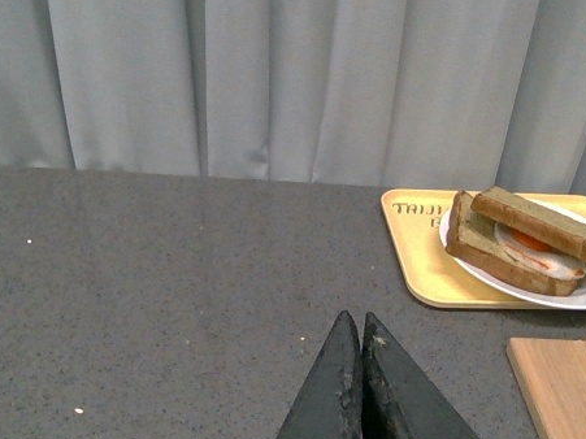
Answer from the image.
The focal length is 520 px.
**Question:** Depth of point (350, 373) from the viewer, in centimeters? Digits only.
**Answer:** 7.8

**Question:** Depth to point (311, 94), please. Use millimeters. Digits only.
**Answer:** 663

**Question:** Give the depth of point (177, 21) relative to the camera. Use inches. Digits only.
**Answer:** 24.2

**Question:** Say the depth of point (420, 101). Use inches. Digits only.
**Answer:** 25.8

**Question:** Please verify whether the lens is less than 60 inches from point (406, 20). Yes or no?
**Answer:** Yes.

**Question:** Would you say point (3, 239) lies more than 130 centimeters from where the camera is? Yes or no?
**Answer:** No.

